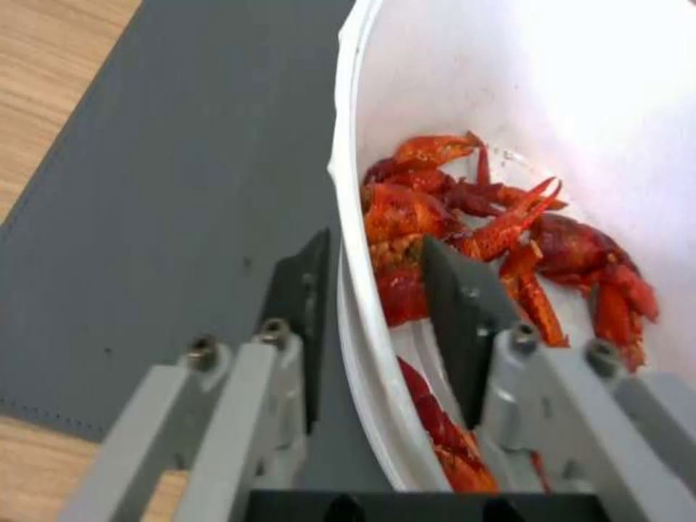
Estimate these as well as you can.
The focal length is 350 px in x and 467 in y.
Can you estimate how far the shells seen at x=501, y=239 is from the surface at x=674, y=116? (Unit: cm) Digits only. 10.2
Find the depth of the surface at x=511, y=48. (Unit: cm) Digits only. 19.6
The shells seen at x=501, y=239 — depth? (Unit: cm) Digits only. 17.1
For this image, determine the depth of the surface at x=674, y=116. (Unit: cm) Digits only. 17.6
